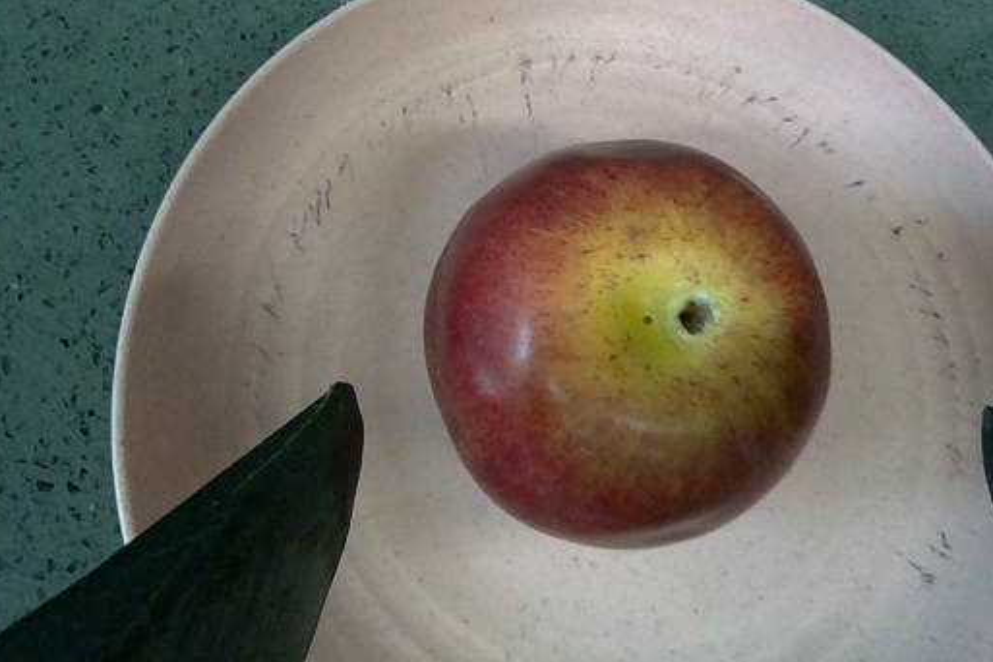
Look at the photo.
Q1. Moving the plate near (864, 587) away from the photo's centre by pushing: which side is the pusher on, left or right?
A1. left

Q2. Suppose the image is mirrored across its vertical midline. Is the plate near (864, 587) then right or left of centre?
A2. left

